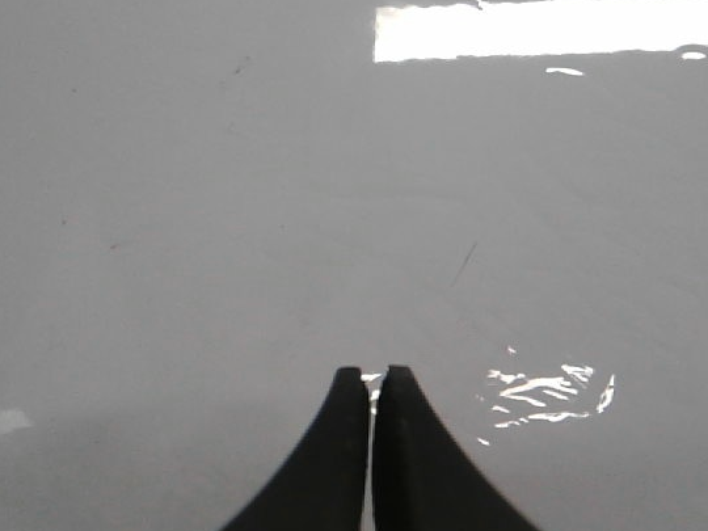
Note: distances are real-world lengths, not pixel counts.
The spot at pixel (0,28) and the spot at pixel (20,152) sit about 4.5 cm from each other.
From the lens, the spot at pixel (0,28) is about 21.4 cm away.
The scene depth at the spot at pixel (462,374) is 19.8 cm.
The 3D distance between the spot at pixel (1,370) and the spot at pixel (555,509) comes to 16.3 cm.
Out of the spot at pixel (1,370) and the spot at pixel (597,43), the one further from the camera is the spot at pixel (597,43).
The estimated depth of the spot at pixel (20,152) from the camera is 20.5 cm.
